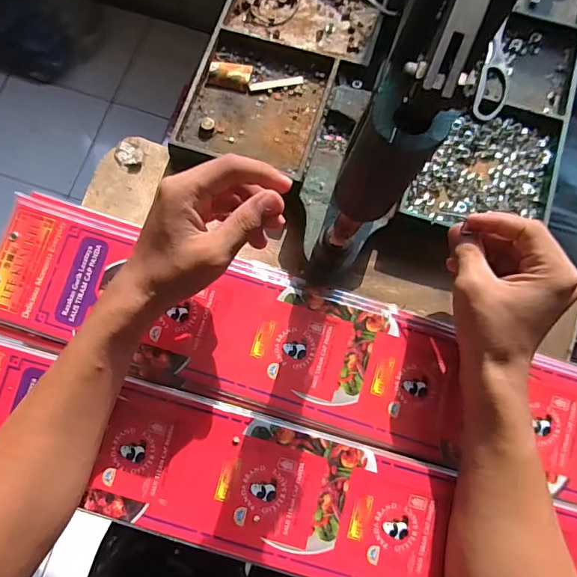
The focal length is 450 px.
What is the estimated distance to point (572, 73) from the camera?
0.52 m

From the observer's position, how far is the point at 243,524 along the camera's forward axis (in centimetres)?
33.8

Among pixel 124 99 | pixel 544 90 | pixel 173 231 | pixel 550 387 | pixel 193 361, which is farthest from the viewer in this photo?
pixel 124 99

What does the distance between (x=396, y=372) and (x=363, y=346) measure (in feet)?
0.12

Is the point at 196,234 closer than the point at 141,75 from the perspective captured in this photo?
Yes

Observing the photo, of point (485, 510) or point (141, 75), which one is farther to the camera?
point (141, 75)

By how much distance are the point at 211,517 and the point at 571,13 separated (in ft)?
2.06

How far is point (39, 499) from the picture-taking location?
0.26 meters

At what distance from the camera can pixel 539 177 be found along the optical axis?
0.48 meters

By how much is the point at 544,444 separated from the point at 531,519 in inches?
4.36

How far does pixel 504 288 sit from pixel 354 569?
0.799 ft

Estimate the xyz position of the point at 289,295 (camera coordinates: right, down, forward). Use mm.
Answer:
(-3, 10, 411)

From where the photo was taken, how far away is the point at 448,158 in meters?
0.48

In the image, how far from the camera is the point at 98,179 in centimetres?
43.5

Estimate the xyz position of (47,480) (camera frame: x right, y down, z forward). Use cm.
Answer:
(-16.3, 13.0, 26.6)

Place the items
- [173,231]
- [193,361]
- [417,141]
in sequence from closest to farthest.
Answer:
[417,141]
[173,231]
[193,361]

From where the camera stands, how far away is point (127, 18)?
1352 mm

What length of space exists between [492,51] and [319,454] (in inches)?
16.68

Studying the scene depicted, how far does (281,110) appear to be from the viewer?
0.47 metres

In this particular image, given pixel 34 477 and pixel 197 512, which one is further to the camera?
pixel 197 512

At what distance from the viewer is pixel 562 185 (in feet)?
3.71

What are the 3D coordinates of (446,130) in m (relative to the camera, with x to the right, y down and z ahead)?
(0.074, -0.076, 0.247)

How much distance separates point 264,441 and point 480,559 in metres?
0.17
